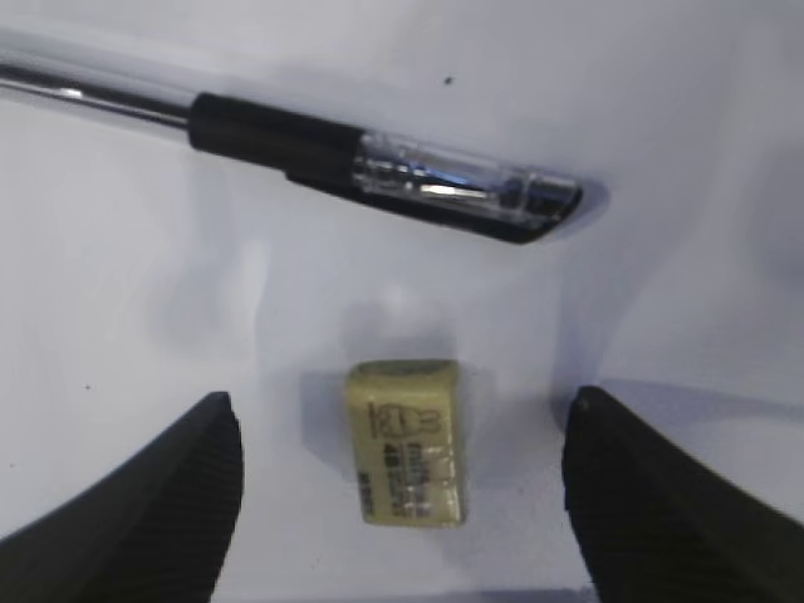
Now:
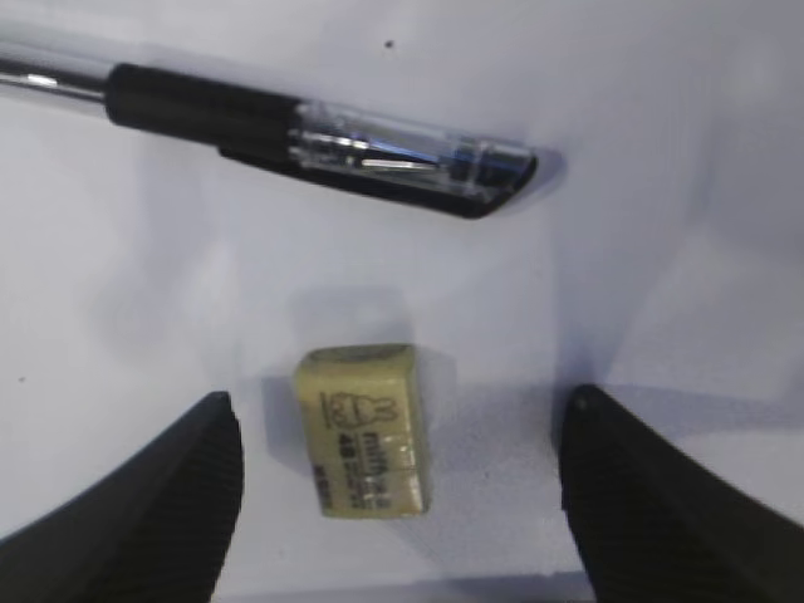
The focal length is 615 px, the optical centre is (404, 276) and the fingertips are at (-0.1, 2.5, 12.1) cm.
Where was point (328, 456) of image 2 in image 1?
[373, 464]
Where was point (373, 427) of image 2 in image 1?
[417, 438]
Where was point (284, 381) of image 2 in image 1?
[331, 392]
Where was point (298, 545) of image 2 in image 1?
[336, 552]
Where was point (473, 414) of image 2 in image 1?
[509, 427]
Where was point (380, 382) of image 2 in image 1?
[426, 395]
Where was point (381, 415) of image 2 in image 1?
[425, 426]
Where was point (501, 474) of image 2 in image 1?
[535, 486]
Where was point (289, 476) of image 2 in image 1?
[331, 482]
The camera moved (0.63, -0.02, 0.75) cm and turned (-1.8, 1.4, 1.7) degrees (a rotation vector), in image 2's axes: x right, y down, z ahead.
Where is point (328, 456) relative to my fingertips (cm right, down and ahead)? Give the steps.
In image 1: (373, 464)
Lens distortion: small
With the camera's turn undone = (373, 464) rotated by (1.8, -1.4, -1.7) degrees = (364, 444)
Disparity in x = 364 - 328 = 36 px
Pixels from centre = 364 - 404 = -40 px
Depth = (focal length * move right - pixels from centre * move ahead) / disparity = (615 * 0.63 - (-40) * 0.75) / 36 = (387.45 - (-30)) / 36 = 417.45 / 36 = 11.6 cm
Right of the camera = (x - centre x) * depth / focal length = (328 - 404) * 11.6 / 615 = -1.4 cm
Down from the camera = (y - centre y) * depth / focal length = (456 - 276) * 11.6 / 615 = 3.4 cm
Offset = (right, down, depth) - fingertips = (-1.4, 3.4, 11.6) - (-0.1, 2.5, 12.1) = (-1.3, 0.9, -0.5) cm
Is that point where the fingertips would close? yes
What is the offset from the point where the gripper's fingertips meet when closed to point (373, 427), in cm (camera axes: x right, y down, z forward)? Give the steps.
In image 1: (417, 438)
Lens distortion: small
With the camera's turn undone = (417, 438) rotated by (1.8, -1.4, -1.7) degrees = (406, 417)
Disparity in x = 406 - 373 = 33 px
Pixels from centre = 406 - 404 = 2 px
Depth = (focal length * move right - pixels from centre * move ahead) / disparity = (615 * 0.63 - 2 * 0.75) / 33 = (387.45 - 1.5) / 33 = 385.95 / 33 = 11.7 cm
Right of the camera = (x - centre x) * depth / focal length = (373 - 404) * 11.7 / 615 = -0.6 cm
Down from the camera = (y - centre y) * depth / focal length = (427 - 276) * 11.7 / 615 = 2.9 cm
Offset = (right, down, depth) - fingertips = (-0.6, 2.9, 11.7) - (-0.1, 2.5, 12.1) = (-0.5, 0.4, -0.4) cm
Is that point where the fingertips would close? yes
